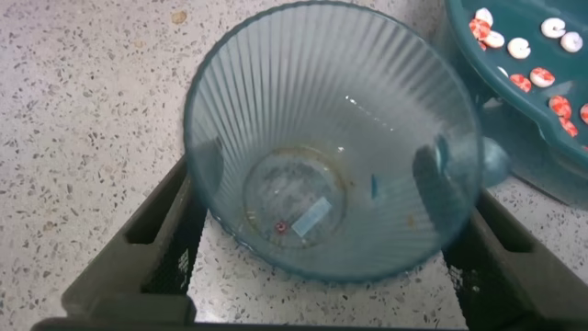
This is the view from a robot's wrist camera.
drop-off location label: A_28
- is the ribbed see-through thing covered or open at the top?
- open at the top
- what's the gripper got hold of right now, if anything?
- it has its fingers around a translucent, ribbed blue-grey cup.
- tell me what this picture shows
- a gripper's dark fingers are around a ribbed see-through cup above a speckled surface, with a teal container of small red and white pieces at the upper right.
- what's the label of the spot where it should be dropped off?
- A_28
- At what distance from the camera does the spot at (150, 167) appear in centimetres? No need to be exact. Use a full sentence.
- The estimated depth of the spot at (150, 167) from the camera is 18 centimeters.
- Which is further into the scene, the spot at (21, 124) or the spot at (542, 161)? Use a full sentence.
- Of the spot at (21, 124) and the spot at (542, 161), the one farther from the camera is the spot at (21, 124).
